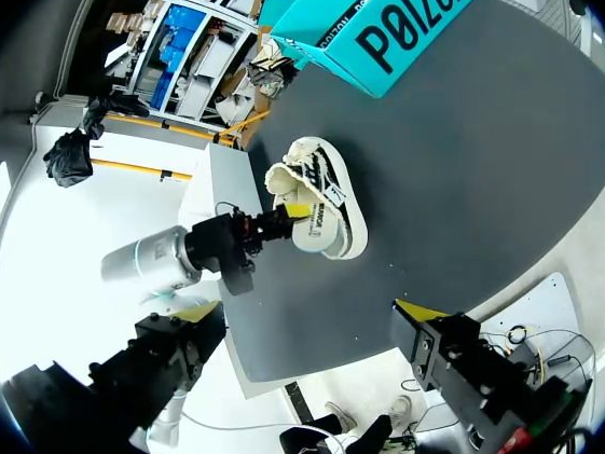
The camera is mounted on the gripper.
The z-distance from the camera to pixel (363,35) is 9.4in.
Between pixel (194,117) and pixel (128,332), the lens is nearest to pixel (128,332).
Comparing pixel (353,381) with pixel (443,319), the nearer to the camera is pixel (443,319).
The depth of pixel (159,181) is 68.0in.
